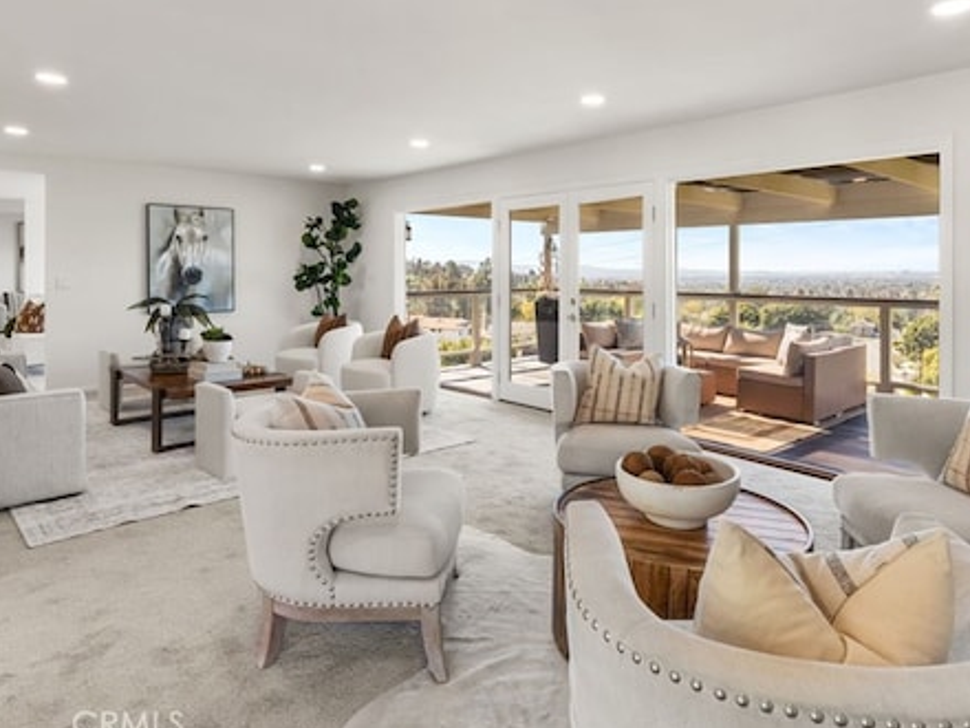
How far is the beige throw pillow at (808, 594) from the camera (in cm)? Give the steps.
Edge pixels: (698, 591), (955, 599)
Physical size ~ 36.7 cm
Size in pixels = sqrt((955 - 698)**2 + (599 - 591)**2) = 257 px
Focal length ~ 660 px
Distance = focal length * physical size / size in pixels = 660 * 36.7 / 257 = 94.2 cm
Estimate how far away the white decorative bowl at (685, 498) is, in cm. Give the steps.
Edge pixels: (617, 486), (740, 486)
Physical size ~ 37.4 cm
Size in pixels = 740 - 617 = 123 px
Distance = focal length * physical size / size in pixels = 660 * 37.4 / 123 = 200.7 cm
